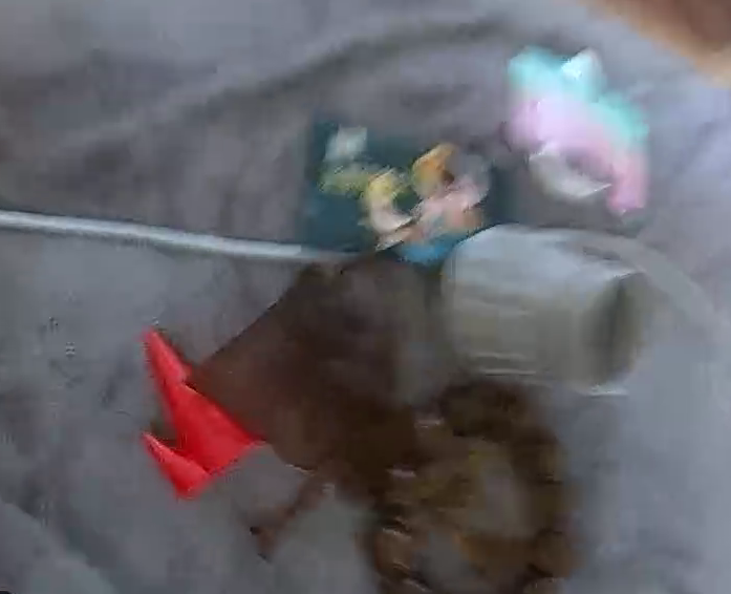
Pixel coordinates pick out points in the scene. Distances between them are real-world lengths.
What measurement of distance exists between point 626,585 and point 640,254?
0.15 m

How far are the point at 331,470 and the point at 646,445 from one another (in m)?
0.16

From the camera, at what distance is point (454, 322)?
9.29 inches

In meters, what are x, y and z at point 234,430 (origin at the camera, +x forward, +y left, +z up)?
(0.195, 0.040, -0.041)

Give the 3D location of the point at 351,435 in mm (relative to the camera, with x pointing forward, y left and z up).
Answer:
(212, 4, -45)

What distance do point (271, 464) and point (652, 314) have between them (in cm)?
19.7

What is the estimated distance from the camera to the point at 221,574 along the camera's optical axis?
18.4 centimetres

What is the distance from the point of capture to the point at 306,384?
0.21 metres

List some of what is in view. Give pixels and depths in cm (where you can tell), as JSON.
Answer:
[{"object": "brown bead bracelet", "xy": [402, 551]}, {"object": "card pack", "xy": [396, 194], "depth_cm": 23.6}, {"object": "grey cup", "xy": [543, 320], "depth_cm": 19.9}, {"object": "pastel toy", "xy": [580, 126], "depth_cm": 28.5}]

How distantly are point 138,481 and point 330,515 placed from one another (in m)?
0.06

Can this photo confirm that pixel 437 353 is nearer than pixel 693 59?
Yes

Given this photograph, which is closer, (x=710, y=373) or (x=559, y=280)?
(x=559, y=280)

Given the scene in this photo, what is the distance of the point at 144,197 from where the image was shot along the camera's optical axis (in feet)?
0.65

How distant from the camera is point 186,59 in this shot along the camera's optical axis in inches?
8.41

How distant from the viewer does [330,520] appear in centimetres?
20.4

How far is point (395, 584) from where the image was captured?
20.9 centimetres

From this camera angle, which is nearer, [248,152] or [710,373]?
[248,152]

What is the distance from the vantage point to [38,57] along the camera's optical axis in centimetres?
19.1
